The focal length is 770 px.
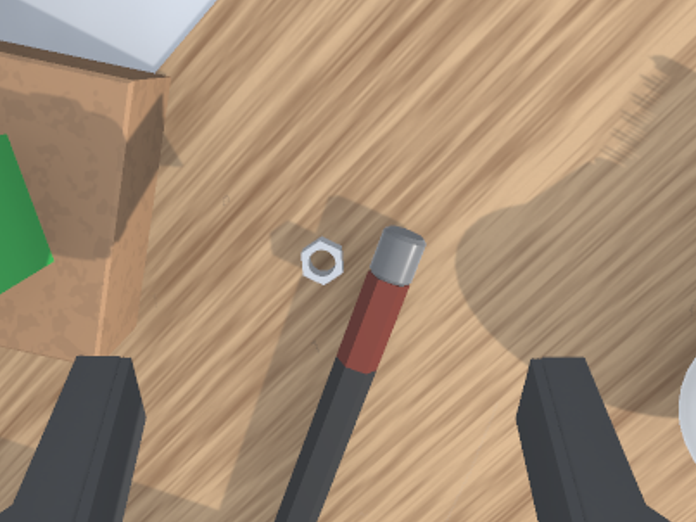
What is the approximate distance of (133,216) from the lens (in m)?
0.17

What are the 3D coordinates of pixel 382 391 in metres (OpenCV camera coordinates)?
(0.009, 0.034, 0.198)

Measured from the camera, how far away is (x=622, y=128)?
0.583ft

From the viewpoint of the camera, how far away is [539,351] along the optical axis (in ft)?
0.63

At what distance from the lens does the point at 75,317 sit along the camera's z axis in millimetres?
167

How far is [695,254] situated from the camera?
0.18 m

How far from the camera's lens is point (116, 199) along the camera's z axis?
16.0 centimetres

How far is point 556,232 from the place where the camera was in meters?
0.18

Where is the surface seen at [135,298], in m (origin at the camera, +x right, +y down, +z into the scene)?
(-0.053, 0.009, 0.190)

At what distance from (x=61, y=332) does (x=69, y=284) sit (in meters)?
0.01

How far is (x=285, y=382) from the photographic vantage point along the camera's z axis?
199 mm

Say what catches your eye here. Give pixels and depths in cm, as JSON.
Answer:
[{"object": "pencil", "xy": [339, 407], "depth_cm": 18.9}, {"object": "box", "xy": [57, 149], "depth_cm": 15.7}, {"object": "nut", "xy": [316, 272], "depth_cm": 18.8}]
